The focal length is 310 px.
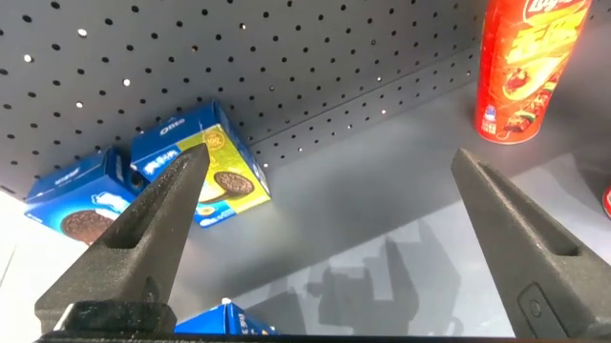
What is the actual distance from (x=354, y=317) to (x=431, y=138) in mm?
241

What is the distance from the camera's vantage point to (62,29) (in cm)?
26.6

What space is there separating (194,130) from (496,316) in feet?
1.059

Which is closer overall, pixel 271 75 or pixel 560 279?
pixel 560 279

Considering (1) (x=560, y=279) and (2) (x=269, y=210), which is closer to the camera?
(1) (x=560, y=279)

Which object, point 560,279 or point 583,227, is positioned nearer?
point 560,279

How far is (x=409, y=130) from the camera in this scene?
0.423 meters

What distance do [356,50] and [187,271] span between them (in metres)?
0.333

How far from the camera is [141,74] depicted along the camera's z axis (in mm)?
311

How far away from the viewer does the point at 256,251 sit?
0.372 m

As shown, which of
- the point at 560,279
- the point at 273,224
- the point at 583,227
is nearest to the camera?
the point at 560,279

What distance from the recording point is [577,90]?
381 mm

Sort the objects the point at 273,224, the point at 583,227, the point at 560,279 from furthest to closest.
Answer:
1. the point at 273,224
2. the point at 583,227
3. the point at 560,279

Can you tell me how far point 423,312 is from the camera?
275 mm

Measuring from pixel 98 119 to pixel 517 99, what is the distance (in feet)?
1.432

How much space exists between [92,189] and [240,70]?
0.198 meters

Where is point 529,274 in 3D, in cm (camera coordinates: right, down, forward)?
(5.6, 2.5, 7.8)

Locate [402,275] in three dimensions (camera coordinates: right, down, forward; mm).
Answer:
(92, 96, 302)

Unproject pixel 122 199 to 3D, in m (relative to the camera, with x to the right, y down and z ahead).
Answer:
(-0.203, 0.025, 0.339)

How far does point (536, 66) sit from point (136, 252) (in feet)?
1.144

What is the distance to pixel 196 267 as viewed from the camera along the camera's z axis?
1.255 feet

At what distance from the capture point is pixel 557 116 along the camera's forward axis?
0.365 meters

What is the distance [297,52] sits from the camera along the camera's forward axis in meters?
0.343
